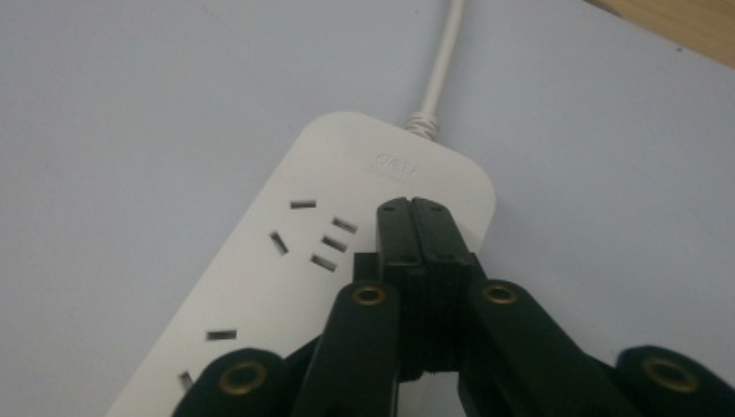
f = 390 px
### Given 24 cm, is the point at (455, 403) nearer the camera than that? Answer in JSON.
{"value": true}

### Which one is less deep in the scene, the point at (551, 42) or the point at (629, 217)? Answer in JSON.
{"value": "point at (629, 217)"}

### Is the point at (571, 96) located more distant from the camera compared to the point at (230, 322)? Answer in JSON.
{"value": true}

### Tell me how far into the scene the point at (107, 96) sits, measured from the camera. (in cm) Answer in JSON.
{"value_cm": 17.1}

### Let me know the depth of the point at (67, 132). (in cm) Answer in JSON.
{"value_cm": 16.2}

